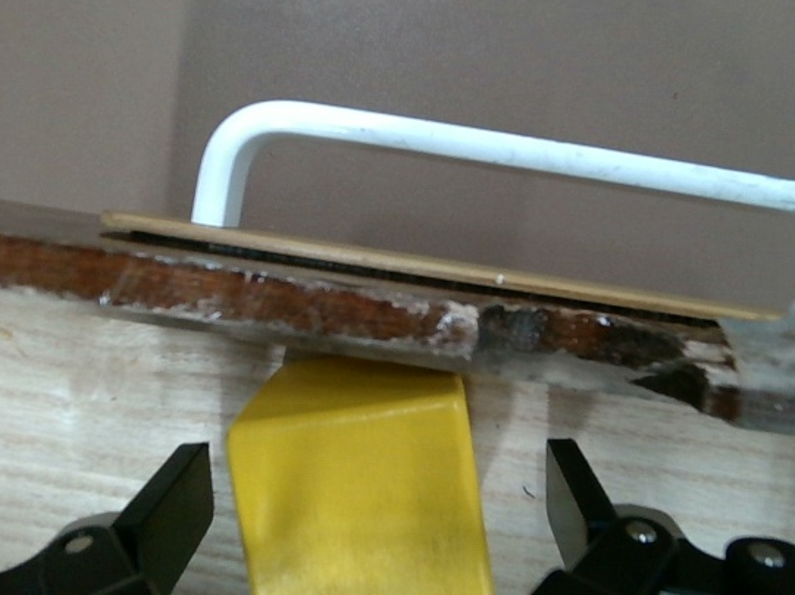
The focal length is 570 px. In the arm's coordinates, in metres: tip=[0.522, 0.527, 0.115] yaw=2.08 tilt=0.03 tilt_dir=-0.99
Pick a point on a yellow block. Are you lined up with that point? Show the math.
Yellow block: pixel (359, 478)
Where the gripper would land: (379, 451)
Gap right in the image ≈ 0.001 m
Gap up in the image ≈ 0.021 m, ignoring height (the point only appears below the landing spot because of the viewpoint)
Image right, in the arm's axes = (cos(yaw), sin(yaw)) = (cos(2.08), sin(2.08)) = (-0.487, 0.873)
Image up, in the arm's axes = (-sin(yaw), cos(yaw)) = (-0.873, -0.487)
Move = gap right * image right + gap up * image up = 0.001 * (-0.487, 0.873) + 0.021 * (-0.873, -0.487) = (-0.019, -0.009) m
New position = tip + move = (0.522, 0.527) + (-0.019, -0.009) = (0.503, 0.518) m
Distance to move = sqrt((-0.019)^2 + (-0.009)^2) = 0.021 m
Lined up (within 0.02 m)? 0.021 >= 0.02, so no
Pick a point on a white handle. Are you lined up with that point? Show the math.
White handle: pixel (531, 154)
Where the gripper would land: (379, 451)
Gap right in the image ≈ 0.037 m
Gap up in the image ≈ 0.083 m
Image right, in the arm's axes = (cos(yaw), sin(yaw)) = (cos(2.08), sin(2.08)) = (-0.487, 0.873)
Image up, in the arm's axes = (-sin(yaw), cos(yaw)) = (-0.873, -0.487)
Move = gap right * image right + gap up * image up = 0.037 * (-0.487, 0.873) + 0.083 * (-0.873, -0.487) = (-0.090, -0.008) m
New position = tip + move = (0.522, 0.527) + (-0.090, -0.008) = (0.432, 0.519) m
Distance to move = sqrt((-0.090)^2 + (-0.008)^2) = 0.090 m
Lined up (within 0.02 m)? 0.090 >= 0.02, so no
